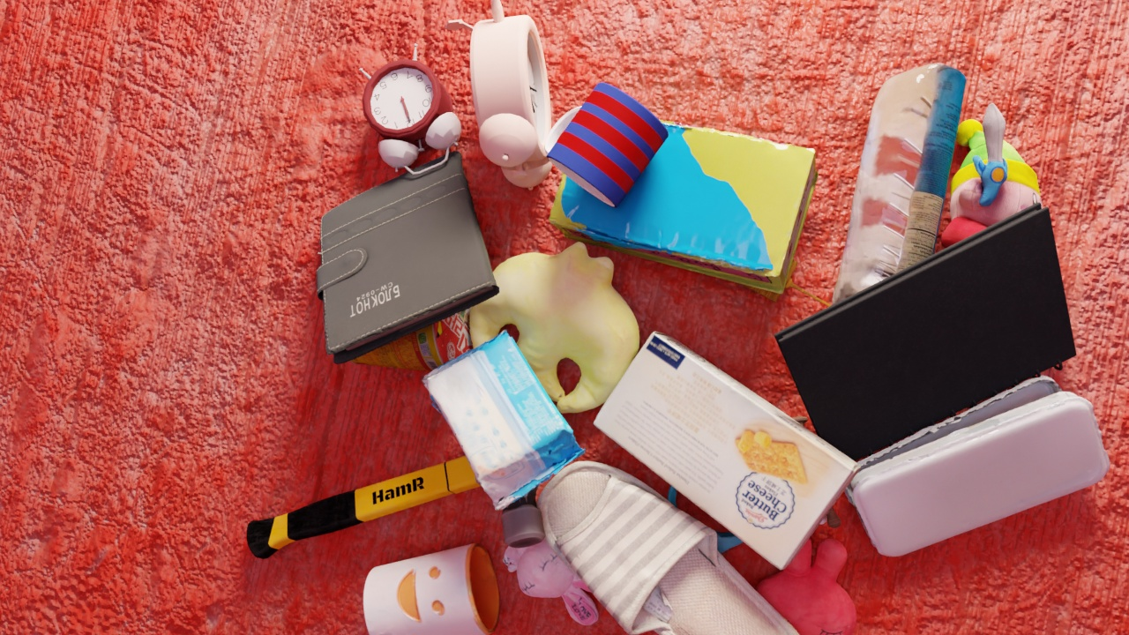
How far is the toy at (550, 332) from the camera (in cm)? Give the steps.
Opposite edges: (495, 267), (628, 367)
True size ≈ 15.8 cm
Size in pixels = √((628 − 495)² + (367 − 267)²) = 166 px
Focal length ≈ 810 px
Distance = focal length × true size ÷ size in pixels = 810 × 15.8 ÷ 166 = 77.1 cm
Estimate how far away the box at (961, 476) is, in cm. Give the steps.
Opposite edges: (854, 507), (1095, 416)
True size ≈ 22.3 cm
Size in pixels = √((1095 − 854)² + (507 − 416)²) = 258 px
Distance = focal length × true size ÷ size in pixels = 810 × 22.3 ÷ 258 = 70.0 cm
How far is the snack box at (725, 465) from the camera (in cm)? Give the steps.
Opposite edges: (619, 381), (821, 519)
True size ≈ 21.6 cm
Size in pixels = √((821 − 619)² + (519 − 381)²) = 245 px
Distance = focal length × true size ÷ size in pixels = 810 × 21.6 ÷ 245 = 71.4 cm
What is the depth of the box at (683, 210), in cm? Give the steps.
Opposite edges: (561, 178), (797, 247)
True size ≈ 22.5 cm
Size in pixels = √((797 − 561)² + (247 − 178)²) = 246 px
Distance = focal length × true size ÷ size in pixels = 810 × 22.5 ÷ 246 = 74.1 cm
